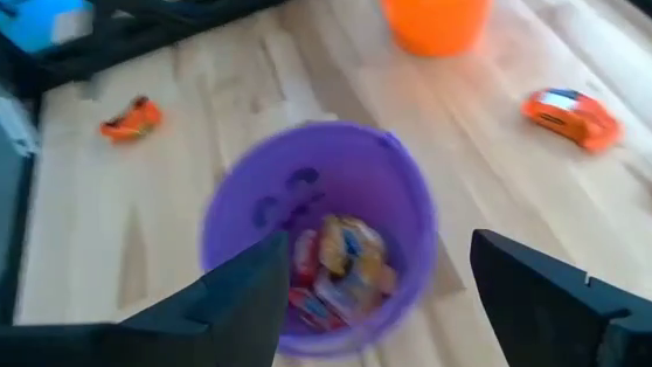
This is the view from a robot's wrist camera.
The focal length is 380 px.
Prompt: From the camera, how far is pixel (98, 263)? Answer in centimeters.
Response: 39.5 cm

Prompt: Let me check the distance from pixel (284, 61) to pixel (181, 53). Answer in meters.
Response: 0.157 m

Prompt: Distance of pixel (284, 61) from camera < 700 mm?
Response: Yes

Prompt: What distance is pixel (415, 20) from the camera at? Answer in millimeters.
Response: 383 mm

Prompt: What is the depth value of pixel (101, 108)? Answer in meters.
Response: 0.515 m

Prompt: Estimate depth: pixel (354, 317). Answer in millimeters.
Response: 300 mm

